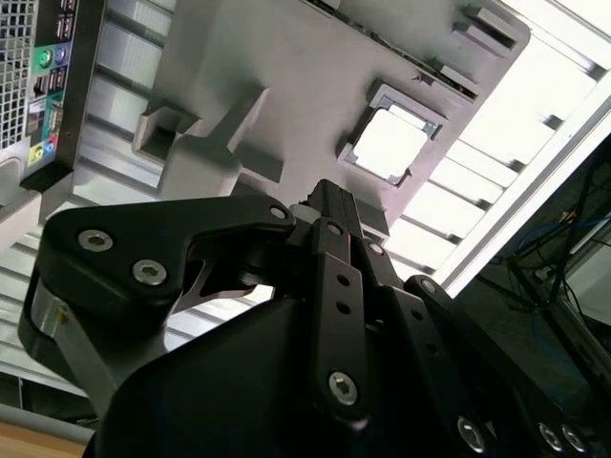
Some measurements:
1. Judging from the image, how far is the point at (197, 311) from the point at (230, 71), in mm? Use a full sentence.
Measured in 3D, the distance from the point at (197, 311) to the point at (230, 71) is 249mm.
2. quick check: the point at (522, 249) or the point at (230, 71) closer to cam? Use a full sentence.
Between the point at (522, 249) and the point at (230, 71), the one closer to the camera is the point at (230, 71).
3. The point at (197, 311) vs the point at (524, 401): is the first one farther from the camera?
yes
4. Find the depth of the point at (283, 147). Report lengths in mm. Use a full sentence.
In camera coordinates, the point at (283, 147) has a depth of 294mm.
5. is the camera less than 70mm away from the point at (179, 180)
no
